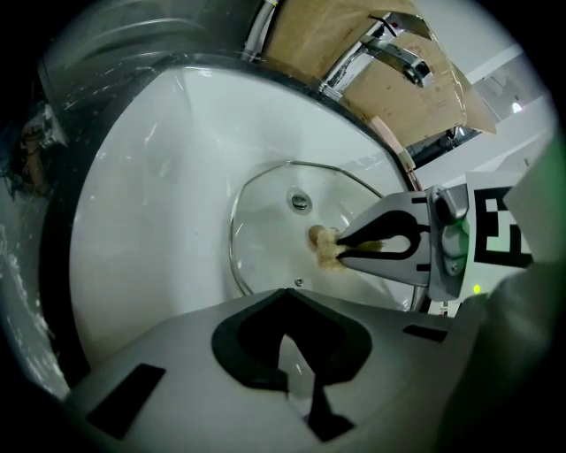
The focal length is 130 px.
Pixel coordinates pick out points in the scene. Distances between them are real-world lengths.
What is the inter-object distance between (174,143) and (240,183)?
0.341 feet

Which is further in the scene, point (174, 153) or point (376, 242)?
point (376, 242)

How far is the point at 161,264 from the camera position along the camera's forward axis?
70 millimetres

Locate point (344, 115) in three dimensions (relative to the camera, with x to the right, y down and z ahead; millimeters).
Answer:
(95, -172, 166)

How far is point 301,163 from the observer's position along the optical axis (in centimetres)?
25.7

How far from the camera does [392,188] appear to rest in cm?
26.4

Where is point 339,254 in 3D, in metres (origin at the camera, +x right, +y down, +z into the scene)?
(0.065, 0.035, 0.150)

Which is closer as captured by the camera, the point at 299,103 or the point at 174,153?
the point at 174,153

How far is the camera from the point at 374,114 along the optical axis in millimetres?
248

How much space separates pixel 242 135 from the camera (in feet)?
0.58

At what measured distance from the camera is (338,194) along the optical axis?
310mm

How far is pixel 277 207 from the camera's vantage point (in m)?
0.22

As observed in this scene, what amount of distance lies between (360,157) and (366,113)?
0.13 meters

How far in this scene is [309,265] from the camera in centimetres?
19.2

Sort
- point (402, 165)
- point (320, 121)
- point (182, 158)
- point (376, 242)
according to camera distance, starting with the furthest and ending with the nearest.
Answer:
point (402, 165), point (320, 121), point (376, 242), point (182, 158)

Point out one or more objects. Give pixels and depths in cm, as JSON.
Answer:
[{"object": "lid", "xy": [266, 229], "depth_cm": 18.5}]

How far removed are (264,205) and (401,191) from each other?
313 millimetres

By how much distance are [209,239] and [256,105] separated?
17.8 centimetres
